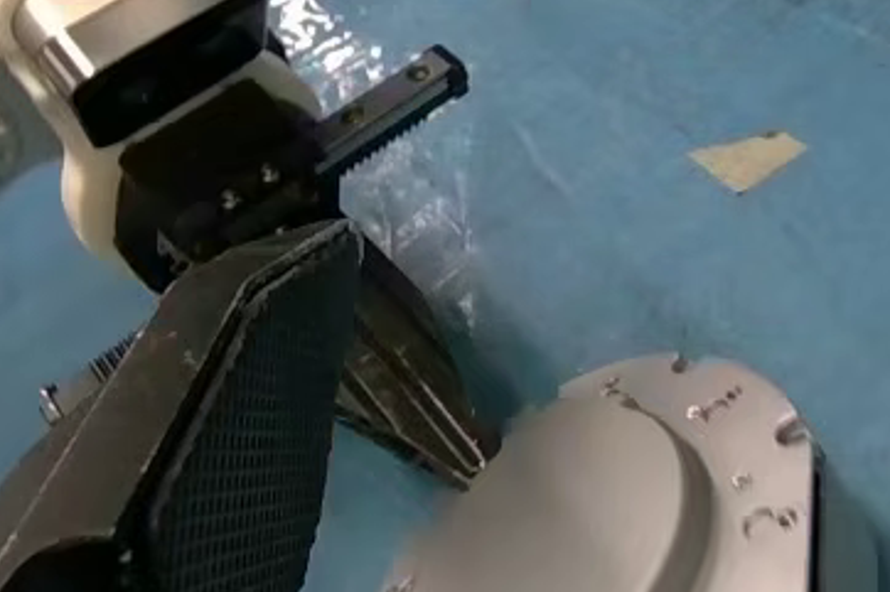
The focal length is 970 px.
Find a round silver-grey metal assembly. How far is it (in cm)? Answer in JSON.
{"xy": [647, 580], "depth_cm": 13.8}
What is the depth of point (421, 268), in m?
0.301
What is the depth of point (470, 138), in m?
0.343
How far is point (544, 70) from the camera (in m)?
0.359
